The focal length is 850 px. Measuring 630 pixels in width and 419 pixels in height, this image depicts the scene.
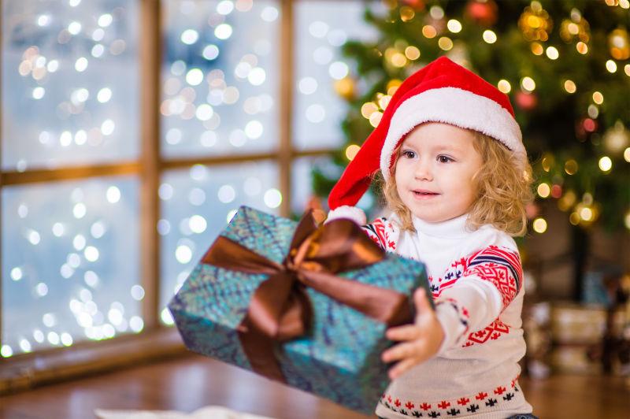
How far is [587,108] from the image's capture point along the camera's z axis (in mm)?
3090

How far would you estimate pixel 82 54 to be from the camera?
298 centimetres

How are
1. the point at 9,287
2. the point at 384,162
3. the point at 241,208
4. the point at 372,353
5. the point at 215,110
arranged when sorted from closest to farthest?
the point at 372,353, the point at 241,208, the point at 384,162, the point at 9,287, the point at 215,110

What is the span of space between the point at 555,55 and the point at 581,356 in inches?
46.5

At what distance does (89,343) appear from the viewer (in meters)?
3.15

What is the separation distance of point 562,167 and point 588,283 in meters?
0.86

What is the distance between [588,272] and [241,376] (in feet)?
5.66

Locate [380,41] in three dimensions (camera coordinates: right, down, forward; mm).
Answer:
(265, -678, 3428)

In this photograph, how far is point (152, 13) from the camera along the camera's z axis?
3209 mm

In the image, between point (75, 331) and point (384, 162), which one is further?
point (75, 331)

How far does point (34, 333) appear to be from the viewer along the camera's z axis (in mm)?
2961

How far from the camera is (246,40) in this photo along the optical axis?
12.1ft

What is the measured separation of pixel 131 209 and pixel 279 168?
879 mm

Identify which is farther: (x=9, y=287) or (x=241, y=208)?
(x=9, y=287)

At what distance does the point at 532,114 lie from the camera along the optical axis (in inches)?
130

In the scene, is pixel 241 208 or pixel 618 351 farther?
pixel 618 351

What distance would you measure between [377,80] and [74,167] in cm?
128

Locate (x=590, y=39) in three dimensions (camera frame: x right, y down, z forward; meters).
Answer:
(1.03, -0.63, 3.17)

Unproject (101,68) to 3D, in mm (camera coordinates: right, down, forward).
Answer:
(-769, -507, 3066)

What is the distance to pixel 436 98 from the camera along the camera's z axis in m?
1.54

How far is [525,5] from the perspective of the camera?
11.0 feet

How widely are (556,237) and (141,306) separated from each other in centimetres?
210

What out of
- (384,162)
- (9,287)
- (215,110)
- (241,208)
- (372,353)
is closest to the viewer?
(372,353)
